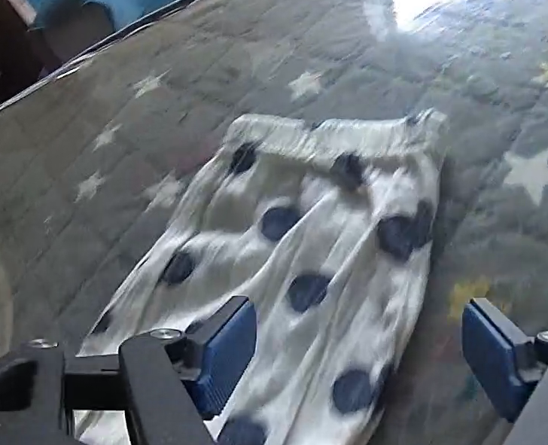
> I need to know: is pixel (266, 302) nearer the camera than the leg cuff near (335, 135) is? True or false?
true
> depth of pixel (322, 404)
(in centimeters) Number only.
18.8
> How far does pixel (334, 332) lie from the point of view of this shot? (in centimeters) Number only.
20.3
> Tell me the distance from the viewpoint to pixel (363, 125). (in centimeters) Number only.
25.8
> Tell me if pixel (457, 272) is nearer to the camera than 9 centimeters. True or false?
false
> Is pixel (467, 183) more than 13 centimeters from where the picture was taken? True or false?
true
